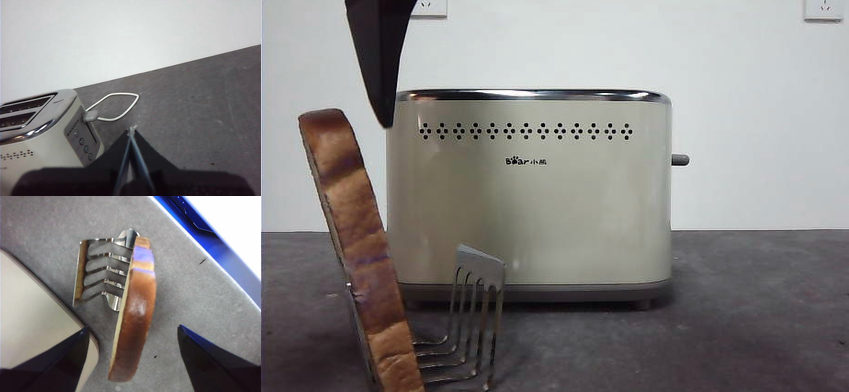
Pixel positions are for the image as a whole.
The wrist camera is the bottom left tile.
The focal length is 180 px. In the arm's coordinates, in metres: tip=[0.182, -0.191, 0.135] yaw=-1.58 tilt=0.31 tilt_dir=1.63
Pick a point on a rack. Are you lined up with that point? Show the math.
Rack: pixel (79, 273)
Spot straight below the gripper: (133, 331)
Gap right in the image ≈ -0.088 m
Gap up in the image ≈ 0.017 m
Image right, in the arm's axes = (cos(yaw), sin(yaw)) = (cos(-1.58), sin(-1.58)) = (-0.009, -1.000)
Image up, in the arm's axes = (-sin(yaw), cos(yaw)) = (1.000, -0.009)
Move = gap right × image right + gap up × image up = -0.088 × (-0.009, -1.000) + 0.017 × (1.000, -0.009) = (0.018, 0.088) m
Goal = tip + move = (0.182, -0.191) + (0.018, 0.088) = (0.200, -0.103) m
Length of the move = √(0.018² + 0.088²) = 0.090 m
Lined up (within 0.02 m)? 0.090 ≥ 0.02, so no
